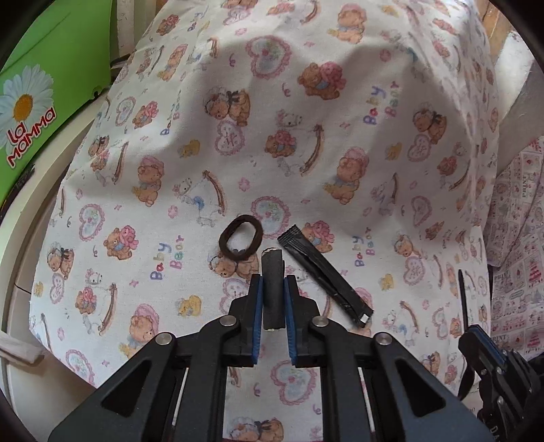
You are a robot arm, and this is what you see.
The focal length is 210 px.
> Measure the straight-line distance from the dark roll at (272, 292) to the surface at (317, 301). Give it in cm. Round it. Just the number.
6
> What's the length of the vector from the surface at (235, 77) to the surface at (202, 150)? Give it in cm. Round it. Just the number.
6
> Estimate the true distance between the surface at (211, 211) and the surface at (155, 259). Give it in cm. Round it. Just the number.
6
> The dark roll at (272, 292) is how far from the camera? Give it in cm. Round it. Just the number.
11
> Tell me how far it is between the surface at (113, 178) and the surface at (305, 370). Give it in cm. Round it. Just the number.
22
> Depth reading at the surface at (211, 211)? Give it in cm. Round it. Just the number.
17
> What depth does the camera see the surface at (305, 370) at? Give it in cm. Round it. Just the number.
12
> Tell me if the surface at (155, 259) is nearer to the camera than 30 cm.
yes
